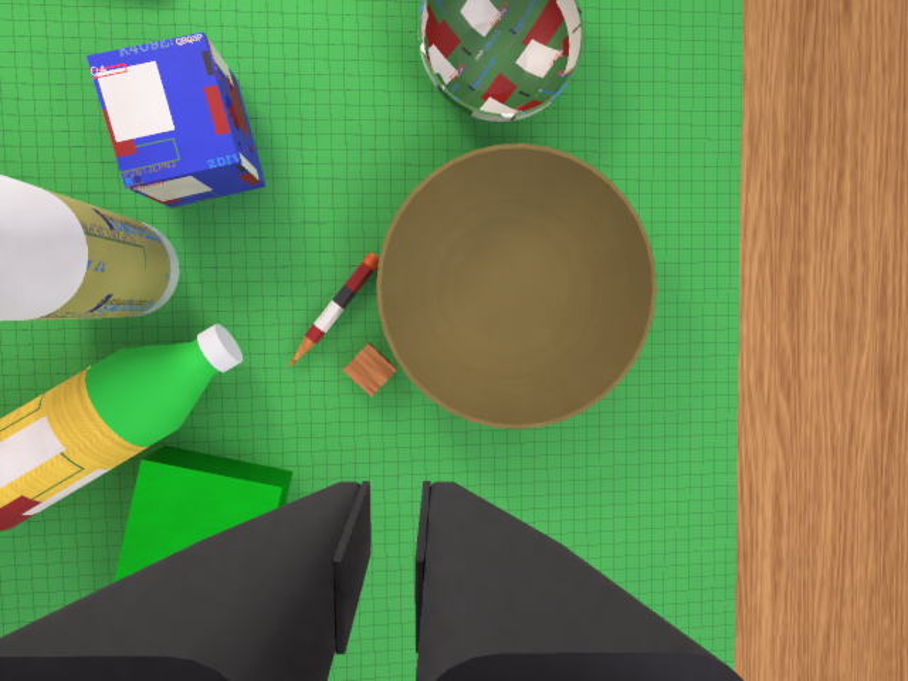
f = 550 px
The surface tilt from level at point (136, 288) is 90 deg.
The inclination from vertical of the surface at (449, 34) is 57 deg.
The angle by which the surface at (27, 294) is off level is 61 deg.
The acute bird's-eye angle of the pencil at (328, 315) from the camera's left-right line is 52 deg.
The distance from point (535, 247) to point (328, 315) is 16.1 centimetres.
